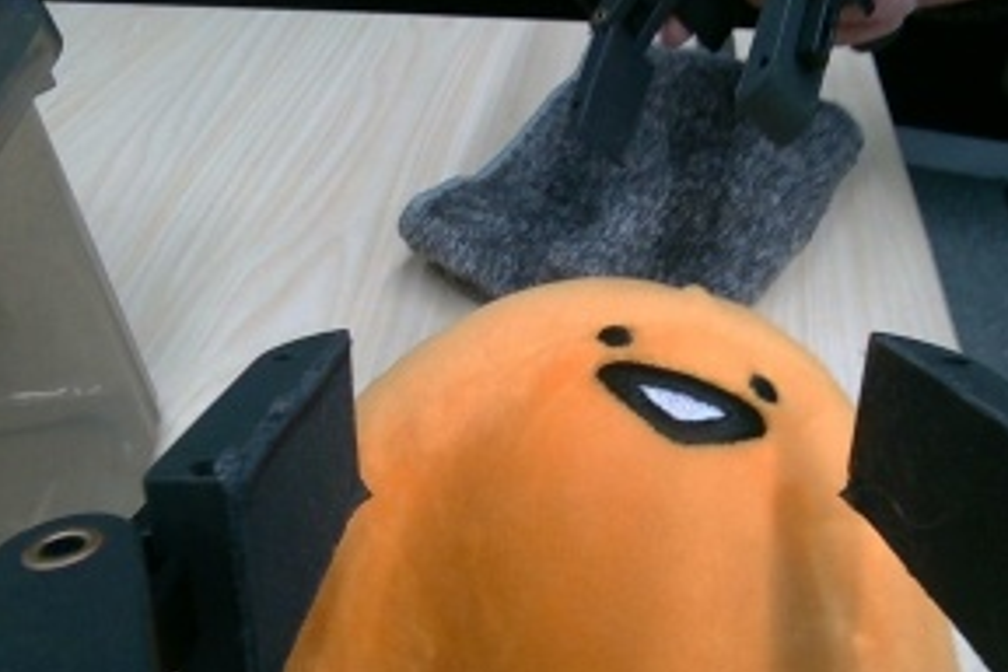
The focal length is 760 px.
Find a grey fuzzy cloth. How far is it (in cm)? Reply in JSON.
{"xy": [638, 208], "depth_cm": 25.8}
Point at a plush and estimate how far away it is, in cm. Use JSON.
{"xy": [621, 540], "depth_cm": 10.3}
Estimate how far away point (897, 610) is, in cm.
11.2
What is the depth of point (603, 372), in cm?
12.3
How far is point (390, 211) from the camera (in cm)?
32.6
